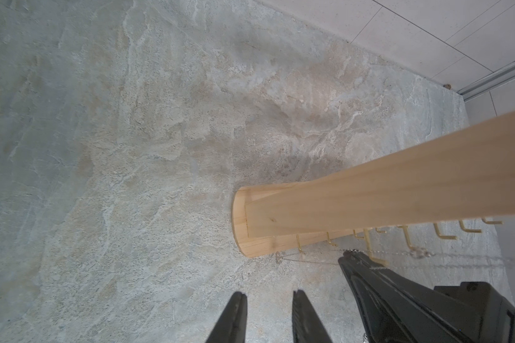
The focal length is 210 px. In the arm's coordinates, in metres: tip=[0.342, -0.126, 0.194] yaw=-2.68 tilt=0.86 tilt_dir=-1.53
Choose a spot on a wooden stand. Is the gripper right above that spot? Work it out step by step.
Wooden stand: pixel (506, 166)
Going straight down, the gripper lands at: (206, 265)
Offset right in the image ~ 0.043 m
Offset up in the image ~ 0.041 m
Image right, in the arm's axes = (cos(yaw), sin(yaw)) = (cos(-2.68), sin(-2.68)) = (-0.895, -0.445)
Image up, in the arm's axes = (-sin(yaw), cos(yaw)) = (0.445, -0.895)
Move = offset right * image right + offset up * image up = 0.043 * (-0.895, -0.445) + 0.041 * (0.445, -0.895) = (-0.020, -0.056) m
New position = tip + move = (0.342, -0.126) + (-0.020, -0.056) = (0.322, -0.182) m
Distance to move = sqrt((-0.020)**2 + (-0.056)**2) = 0.059 m
Lined up (within 0.02 m)? 0.059 >= 0.02, so no
